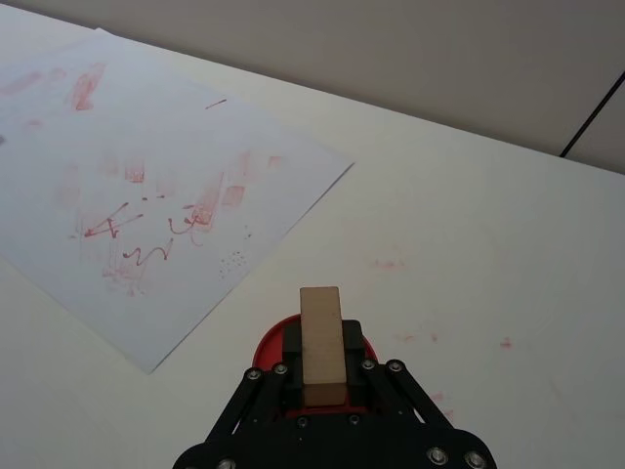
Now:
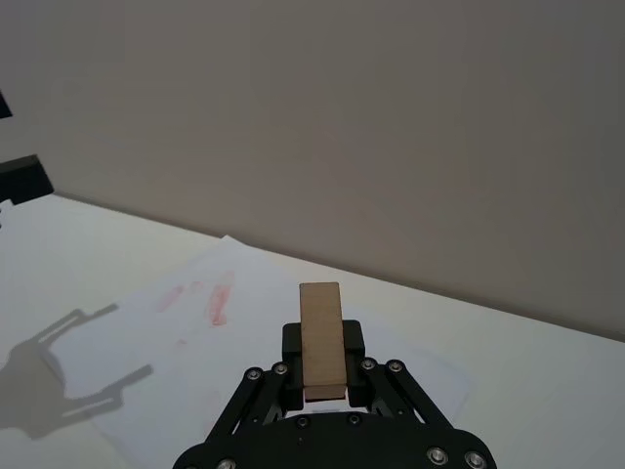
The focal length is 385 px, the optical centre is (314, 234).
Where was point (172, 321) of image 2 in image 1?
[25, 104]
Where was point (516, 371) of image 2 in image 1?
[396, 155]
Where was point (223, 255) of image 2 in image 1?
[93, 47]
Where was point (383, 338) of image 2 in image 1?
[268, 125]
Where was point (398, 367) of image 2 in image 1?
on the gripper
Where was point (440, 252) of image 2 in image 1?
[336, 43]
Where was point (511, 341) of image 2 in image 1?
[397, 131]
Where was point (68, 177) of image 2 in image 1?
out of view
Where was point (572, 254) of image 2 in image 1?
[465, 40]
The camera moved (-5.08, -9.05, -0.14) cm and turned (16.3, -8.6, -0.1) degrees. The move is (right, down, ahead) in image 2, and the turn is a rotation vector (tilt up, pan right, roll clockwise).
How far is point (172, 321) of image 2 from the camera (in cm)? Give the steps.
Match in image 1: (25, 104)
Lens distortion: small
With the camera's turn undone = (25, 104) rotated by (-16.3, 8.6, 0.1) degrees = (118, 224)
Disparity in y = 224 - 321 = -97 px
Pixels from centre = 224 - 234 = -10 px
Depth = (focal length * move down - pixels from centre * move ahead) / disparity = (385 * (-9.05) - (-10) * (-0.14)) / (-97) = (-3484.25 - 1.4) / (-97) = -3485.65 / (-97) = 35.9 cm
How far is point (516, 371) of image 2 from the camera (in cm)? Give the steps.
Match in image 1: (396, 155)
Lens distortion: small
With the camera's turn undone = (396, 155) rotated by (-16.3, 8.6, 0.1) degrees = (457, 265)
Disparity in y = 265 - 371 = -106 px
Pixels from centre = 265 - 234 = 31 px
Depth = (focal length * move down - pixels from centre * move ahead) / disparity = (385 * (-9.05) - 31 * (-0.14)) / (-106) = (-3484.25 - (-4.34)) / (-106) = -3479.91 / (-106) = 32.8 cm
